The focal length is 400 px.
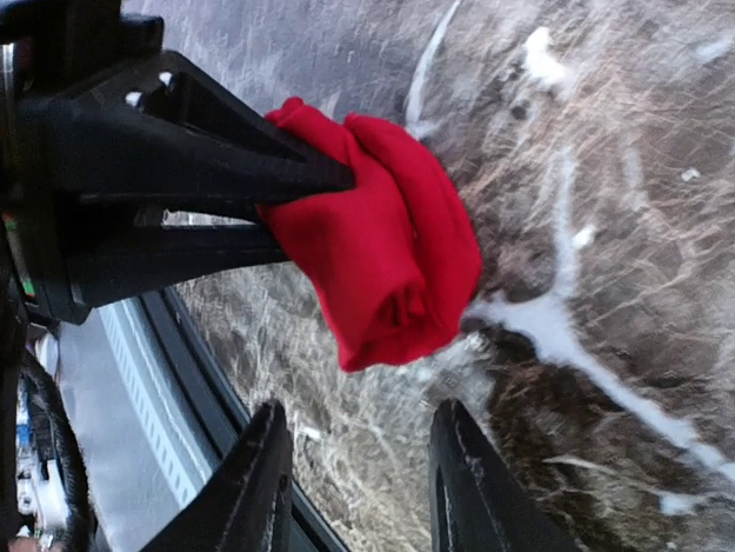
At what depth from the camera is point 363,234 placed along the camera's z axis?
0.283 ft

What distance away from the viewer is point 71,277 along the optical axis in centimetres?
8.5

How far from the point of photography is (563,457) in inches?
3.38

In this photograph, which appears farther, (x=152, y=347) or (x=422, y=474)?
(x=152, y=347)

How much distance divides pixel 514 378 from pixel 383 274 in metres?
0.046

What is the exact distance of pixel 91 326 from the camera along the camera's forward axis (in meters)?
0.356

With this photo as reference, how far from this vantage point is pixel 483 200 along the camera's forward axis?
0.102m

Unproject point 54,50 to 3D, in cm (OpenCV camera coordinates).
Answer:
(-7.5, -5.5, 6.6)

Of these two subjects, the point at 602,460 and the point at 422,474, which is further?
the point at 422,474

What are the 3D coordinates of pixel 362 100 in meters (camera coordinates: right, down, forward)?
(-0.001, -0.059, 0.128)

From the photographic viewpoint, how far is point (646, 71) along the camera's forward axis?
0.238 ft

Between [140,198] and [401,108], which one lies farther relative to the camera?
[401,108]

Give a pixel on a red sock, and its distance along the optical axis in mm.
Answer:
(393, 255), 84 mm

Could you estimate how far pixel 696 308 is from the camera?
0.068 m

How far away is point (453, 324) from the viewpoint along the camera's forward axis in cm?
10.1

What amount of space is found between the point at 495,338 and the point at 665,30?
3.62 inches

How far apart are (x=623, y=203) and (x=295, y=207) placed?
0.078 metres

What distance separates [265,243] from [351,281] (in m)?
0.034
